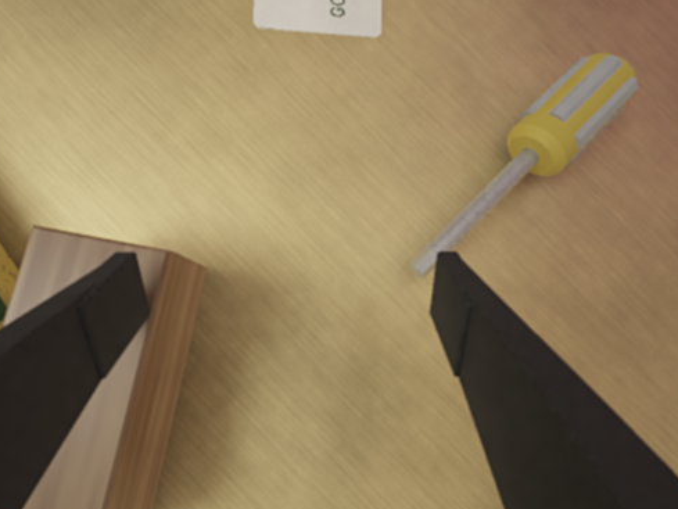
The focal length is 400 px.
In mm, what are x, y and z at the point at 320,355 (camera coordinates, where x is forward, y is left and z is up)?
(151, 7, -38)

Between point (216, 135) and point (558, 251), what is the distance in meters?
0.147

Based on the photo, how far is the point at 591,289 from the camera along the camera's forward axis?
166 millimetres

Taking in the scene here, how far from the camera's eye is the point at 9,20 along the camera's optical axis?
15.5 cm

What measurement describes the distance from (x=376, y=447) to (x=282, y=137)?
124 mm

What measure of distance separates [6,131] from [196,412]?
12.7 cm

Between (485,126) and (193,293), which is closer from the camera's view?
(193,293)

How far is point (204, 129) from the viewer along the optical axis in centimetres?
15.8

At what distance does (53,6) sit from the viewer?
158 mm

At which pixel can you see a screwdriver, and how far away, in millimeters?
(546, 139), 146 millimeters

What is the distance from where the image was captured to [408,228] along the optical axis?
161 millimetres

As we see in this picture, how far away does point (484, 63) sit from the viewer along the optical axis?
0.175 metres

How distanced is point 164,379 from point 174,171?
0.256 ft

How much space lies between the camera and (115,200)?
150 mm

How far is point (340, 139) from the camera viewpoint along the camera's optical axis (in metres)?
0.163

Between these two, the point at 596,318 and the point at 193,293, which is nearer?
the point at 193,293

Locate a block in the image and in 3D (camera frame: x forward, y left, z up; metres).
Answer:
(133, 393), at (0.100, 0.051, -0.035)

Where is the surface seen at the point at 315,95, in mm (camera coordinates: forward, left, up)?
(165, 10, 66)
